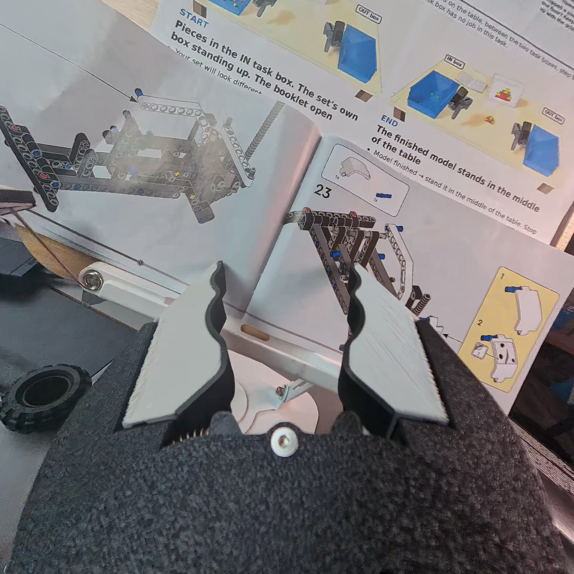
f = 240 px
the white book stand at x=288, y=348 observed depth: 15 centimetres
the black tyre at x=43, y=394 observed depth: 21 centimetres
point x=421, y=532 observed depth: 4 centimetres
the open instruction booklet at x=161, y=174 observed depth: 14 centimetres
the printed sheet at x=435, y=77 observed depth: 15 centimetres
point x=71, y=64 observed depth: 13 centimetres
